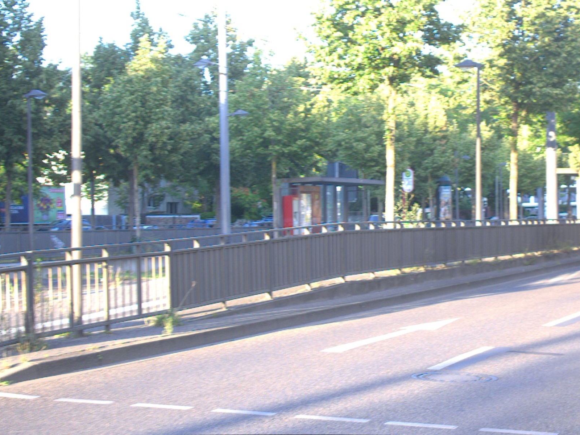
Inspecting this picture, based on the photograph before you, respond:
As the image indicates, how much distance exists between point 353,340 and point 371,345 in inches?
22.6

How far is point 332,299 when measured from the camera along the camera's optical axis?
1881cm

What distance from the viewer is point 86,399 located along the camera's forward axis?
10.3 m

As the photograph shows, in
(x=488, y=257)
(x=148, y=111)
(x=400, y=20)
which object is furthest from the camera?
(x=148, y=111)

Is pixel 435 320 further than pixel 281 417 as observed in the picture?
Yes

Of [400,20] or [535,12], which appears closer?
[400,20]

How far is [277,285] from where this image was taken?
1736 cm

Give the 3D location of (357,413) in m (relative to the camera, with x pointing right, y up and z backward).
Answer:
(0.53, -1.52, -9.68)

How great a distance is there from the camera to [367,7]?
2498cm

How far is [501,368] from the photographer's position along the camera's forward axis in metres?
12.3

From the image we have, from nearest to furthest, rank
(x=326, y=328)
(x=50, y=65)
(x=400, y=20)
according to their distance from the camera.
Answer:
1. (x=326, y=328)
2. (x=400, y=20)
3. (x=50, y=65)

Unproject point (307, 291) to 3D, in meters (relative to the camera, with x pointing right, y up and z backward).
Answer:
(0.27, -1.11, -18.82)

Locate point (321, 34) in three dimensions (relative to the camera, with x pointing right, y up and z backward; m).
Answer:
(0.60, 3.45, -23.51)

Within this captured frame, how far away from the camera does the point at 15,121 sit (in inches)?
2027

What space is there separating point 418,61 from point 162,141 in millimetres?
14424

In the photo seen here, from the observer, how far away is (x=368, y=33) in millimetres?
23433

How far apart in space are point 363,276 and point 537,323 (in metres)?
3.73

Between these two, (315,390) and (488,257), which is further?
(488,257)

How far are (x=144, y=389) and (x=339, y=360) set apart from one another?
9.00 ft

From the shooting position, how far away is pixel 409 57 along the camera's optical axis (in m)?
22.8

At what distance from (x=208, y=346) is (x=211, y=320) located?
1.49m

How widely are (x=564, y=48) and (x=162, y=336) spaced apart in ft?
69.2

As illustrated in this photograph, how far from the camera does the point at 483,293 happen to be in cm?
2367
